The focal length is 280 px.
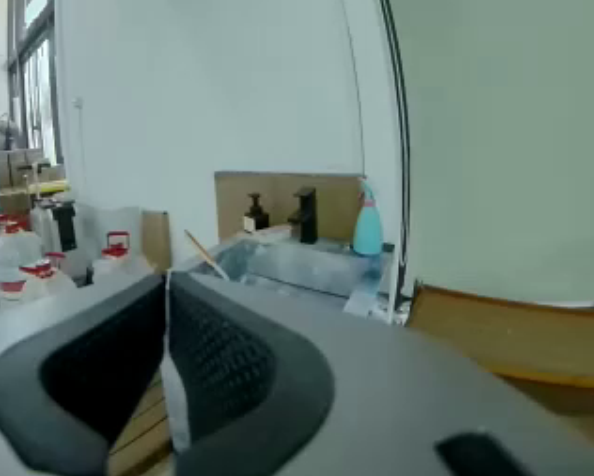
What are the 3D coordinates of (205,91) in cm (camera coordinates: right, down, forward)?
(-35.0, -60.3, 103.5)

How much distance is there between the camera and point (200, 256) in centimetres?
83.2

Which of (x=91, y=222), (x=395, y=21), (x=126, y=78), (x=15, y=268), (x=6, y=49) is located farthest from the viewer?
(x=6, y=49)

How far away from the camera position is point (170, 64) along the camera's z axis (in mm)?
1049

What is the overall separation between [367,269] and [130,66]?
1.469m

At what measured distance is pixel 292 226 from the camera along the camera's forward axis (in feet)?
3.350

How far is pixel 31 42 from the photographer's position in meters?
1.966

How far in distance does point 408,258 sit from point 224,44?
101.9 cm

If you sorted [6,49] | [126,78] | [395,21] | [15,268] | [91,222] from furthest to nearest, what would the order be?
[6,49] > [91,222] > [126,78] > [15,268] > [395,21]

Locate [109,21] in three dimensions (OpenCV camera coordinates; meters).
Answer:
(-1.029, -1.260, 1.084)

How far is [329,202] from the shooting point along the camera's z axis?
3.198 ft

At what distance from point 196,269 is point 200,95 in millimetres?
752

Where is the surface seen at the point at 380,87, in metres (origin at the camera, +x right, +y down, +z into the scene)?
(0.273, -0.415, 0.802)

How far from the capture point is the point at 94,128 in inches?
57.06

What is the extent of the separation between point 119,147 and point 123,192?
28.9 centimetres

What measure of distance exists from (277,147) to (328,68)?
327 mm

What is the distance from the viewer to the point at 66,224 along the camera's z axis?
1.147 meters

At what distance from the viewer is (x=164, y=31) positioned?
3.245ft

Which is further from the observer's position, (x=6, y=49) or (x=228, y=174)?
(x=6, y=49)

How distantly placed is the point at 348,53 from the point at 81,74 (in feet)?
5.992

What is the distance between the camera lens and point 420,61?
33.32 inches

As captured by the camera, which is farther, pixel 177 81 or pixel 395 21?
pixel 177 81

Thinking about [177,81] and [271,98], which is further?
[177,81]
